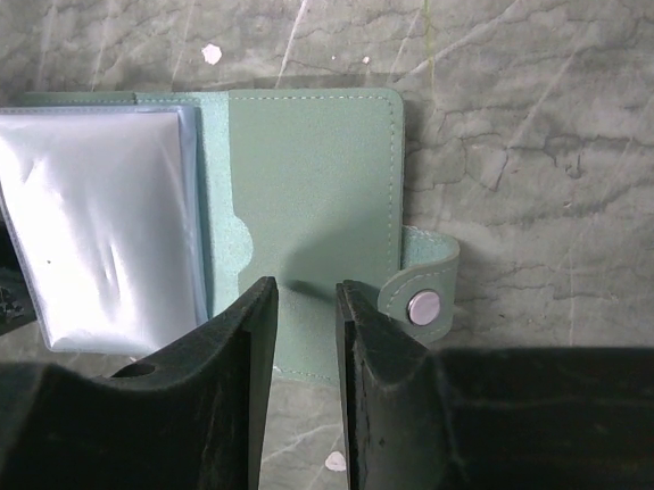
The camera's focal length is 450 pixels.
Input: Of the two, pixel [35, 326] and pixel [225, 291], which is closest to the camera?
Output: pixel [225, 291]
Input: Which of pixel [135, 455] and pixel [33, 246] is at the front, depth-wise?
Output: pixel [135, 455]
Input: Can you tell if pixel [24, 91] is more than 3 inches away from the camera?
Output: yep
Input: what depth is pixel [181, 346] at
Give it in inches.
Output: 3.5
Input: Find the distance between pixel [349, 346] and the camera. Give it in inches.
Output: 3.8
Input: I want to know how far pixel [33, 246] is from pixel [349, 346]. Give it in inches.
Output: 5.3
